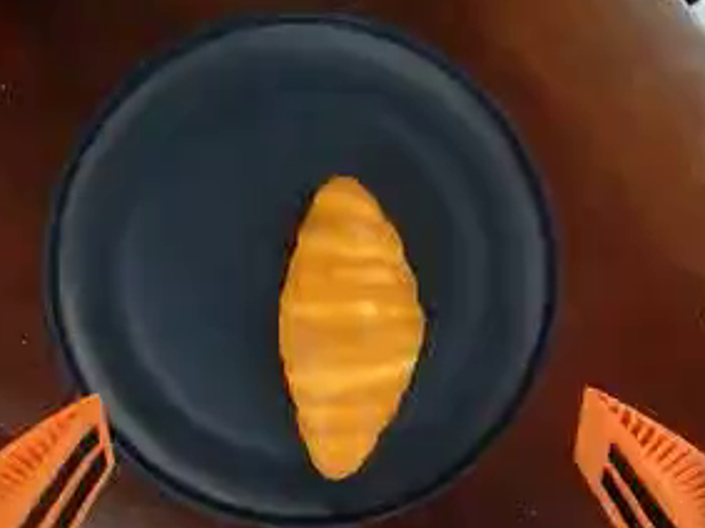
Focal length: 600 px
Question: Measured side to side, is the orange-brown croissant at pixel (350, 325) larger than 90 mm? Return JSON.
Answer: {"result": false}

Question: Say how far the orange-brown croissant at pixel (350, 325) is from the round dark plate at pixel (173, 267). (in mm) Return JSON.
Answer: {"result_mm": 108}

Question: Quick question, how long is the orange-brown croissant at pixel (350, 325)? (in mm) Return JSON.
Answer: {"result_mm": 142}

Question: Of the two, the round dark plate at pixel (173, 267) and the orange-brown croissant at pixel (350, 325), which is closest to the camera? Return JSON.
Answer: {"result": "orange-brown croissant"}

